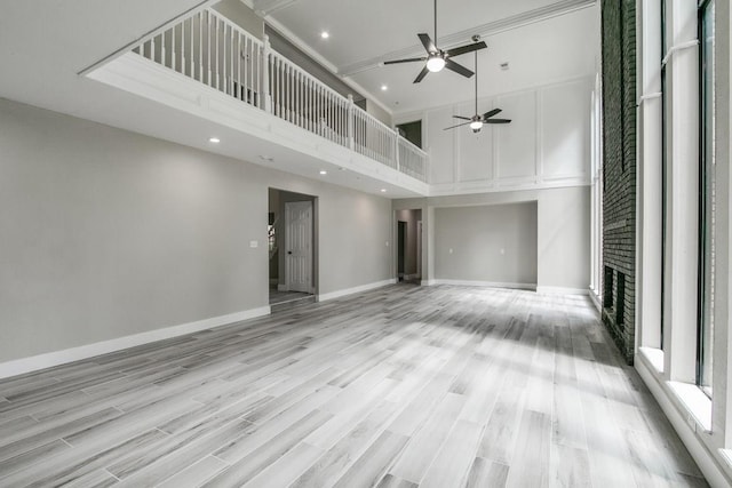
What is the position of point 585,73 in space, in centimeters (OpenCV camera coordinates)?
(544, -423, 825)

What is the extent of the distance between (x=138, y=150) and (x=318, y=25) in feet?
14.2

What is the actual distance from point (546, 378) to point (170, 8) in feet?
13.7

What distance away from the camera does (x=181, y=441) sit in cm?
212

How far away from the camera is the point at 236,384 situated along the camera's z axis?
2.99 metres

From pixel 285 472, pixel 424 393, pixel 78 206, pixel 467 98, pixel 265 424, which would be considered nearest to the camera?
pixel 285 472

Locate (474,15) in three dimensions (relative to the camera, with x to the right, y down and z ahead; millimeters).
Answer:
(2004, -4242, 6160)

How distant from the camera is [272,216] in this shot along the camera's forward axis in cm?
947

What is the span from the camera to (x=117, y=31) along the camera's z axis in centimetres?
229

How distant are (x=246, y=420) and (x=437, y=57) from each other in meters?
4.82

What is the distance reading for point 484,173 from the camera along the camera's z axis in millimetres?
9539

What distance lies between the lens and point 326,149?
18.4 ft

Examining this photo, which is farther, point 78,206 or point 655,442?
point 78,206

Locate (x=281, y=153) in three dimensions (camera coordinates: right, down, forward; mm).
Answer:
(-1321, -1419, 5219)

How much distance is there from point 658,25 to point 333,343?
183 inches

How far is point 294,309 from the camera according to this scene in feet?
21.6

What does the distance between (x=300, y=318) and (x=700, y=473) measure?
4.91 meters

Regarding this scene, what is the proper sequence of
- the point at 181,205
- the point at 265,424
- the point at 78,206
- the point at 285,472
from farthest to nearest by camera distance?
1. the point at 181,205
2. the point at 78,206
3. the point at 265,424
4. the point at 285,472

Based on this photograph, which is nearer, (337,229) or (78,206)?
(78,206)

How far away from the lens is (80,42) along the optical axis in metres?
2.40

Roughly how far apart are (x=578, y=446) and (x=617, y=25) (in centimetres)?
491

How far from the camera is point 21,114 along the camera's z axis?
10.9 feet

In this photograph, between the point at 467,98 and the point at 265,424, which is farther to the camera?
the point at 467,98
